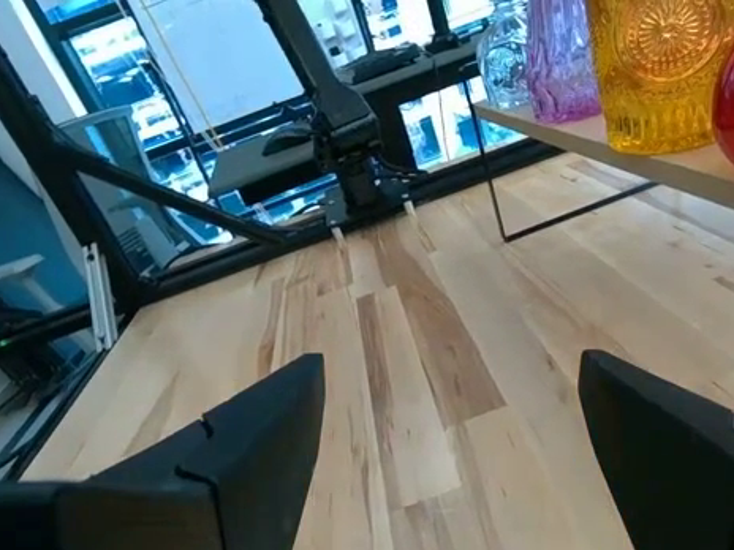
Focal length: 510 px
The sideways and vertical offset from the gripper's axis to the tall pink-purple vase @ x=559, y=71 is 3.3 inches right and 2.7 inches up.
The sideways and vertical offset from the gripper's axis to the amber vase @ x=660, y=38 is 3.5 inches right and 3.0 inches up.
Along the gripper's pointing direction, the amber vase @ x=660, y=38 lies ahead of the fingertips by 5.0 inches.
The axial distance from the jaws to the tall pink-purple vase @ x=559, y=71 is 9.9 inches.
